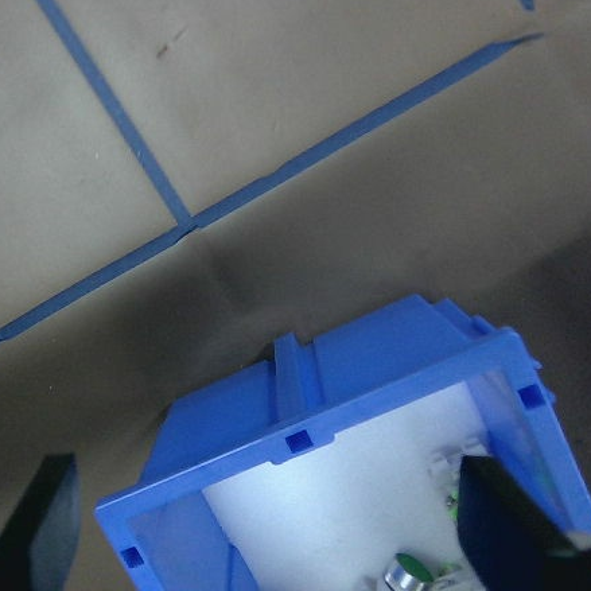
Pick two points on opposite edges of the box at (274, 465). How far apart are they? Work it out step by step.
Physical size ≈ 20.0 cm
Endpoints: (98, 504), (550, 405)
Size in the image = sqrt((550 - 98)^2 + (504 - 405)^2) = 463 px
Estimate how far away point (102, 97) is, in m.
0.39
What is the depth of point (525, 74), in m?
0.36
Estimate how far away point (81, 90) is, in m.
0.39
